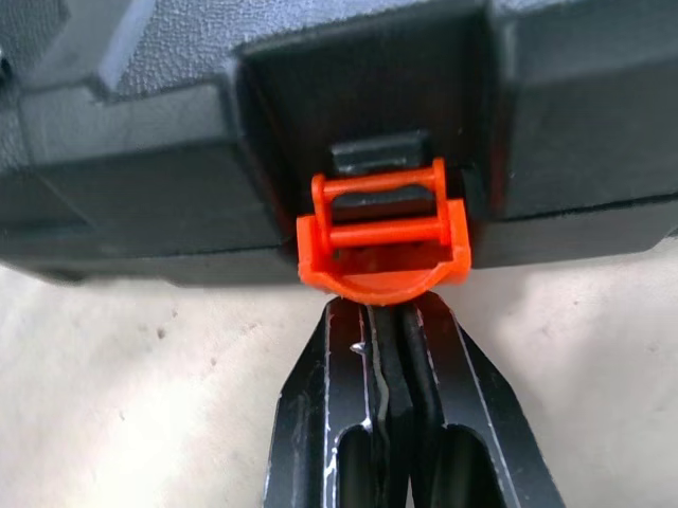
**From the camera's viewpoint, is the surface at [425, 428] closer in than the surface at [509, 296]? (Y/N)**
Y

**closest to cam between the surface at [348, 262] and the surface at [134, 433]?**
surface at [348, 262]

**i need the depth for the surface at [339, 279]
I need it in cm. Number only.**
7.2

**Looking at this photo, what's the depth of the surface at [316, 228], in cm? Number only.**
6.9

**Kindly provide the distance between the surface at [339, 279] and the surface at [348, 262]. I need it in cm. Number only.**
0.5

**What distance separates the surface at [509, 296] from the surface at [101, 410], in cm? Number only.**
10.7

